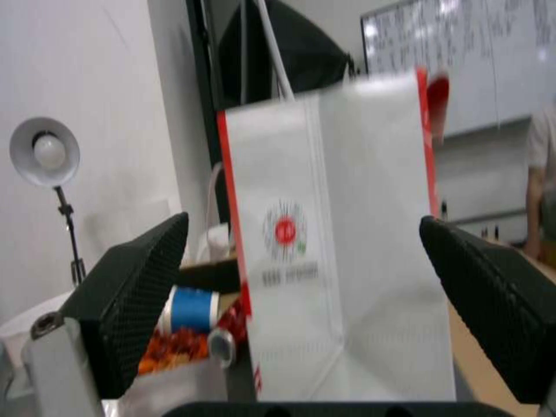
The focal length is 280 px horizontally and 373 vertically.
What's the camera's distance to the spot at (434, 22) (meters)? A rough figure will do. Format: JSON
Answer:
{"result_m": 2.2}
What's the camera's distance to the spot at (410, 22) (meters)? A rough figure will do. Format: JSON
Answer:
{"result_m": 2.2}
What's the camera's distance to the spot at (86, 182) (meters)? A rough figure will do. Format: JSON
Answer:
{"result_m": 0.9}
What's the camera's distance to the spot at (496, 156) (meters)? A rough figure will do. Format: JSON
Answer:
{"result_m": 2.6}
